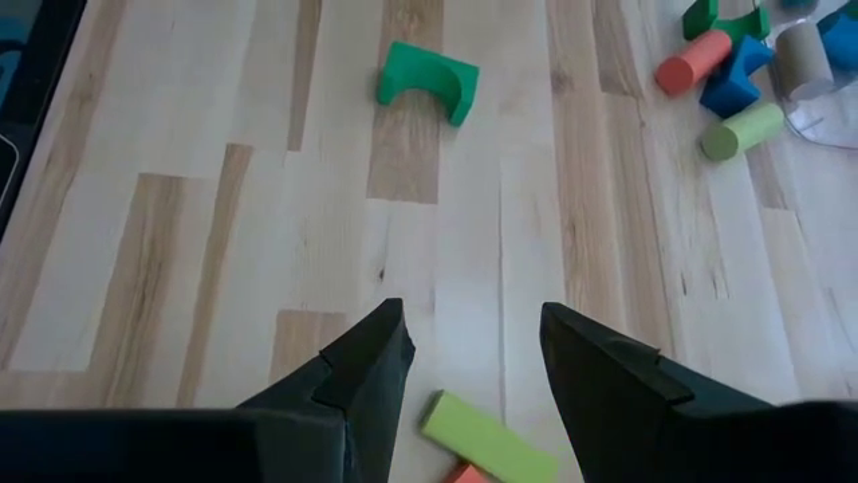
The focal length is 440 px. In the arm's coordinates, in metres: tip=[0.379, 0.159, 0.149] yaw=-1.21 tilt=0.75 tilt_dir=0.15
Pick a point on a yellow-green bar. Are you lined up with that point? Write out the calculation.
Yellow-green bar: pixel (491, 439)
Spot straight below the gripper: (405, 371)
Error right in the image: about 0.045 m
Error up in the image: about -0.036 m
Image right, in the arm's axes = (cos(yaw), sin(yaw)) = (cos(-1.21), sin(-1.21)) = (0.353, -0.936)
Image up, in the arm's axes = (-sin(yaw), cos(yaw)) = (0.936, 0.353)
Move = error right * image right + error up * image up = 0.045 * (0.353, -0.936) + (-0.036) * (0.936, 0.353) = (-0.018, -0.055) m
Goal = tip + move = (0.379, 0.159) + (-0.018, -0.055) = (0.361, 0.104) m
Length of the move = sqrt((-0.018)^2 + (-0.055)^2) = 0.058 m
Lined up (within 0.02 m)? 0.058 >= 0.02, so no
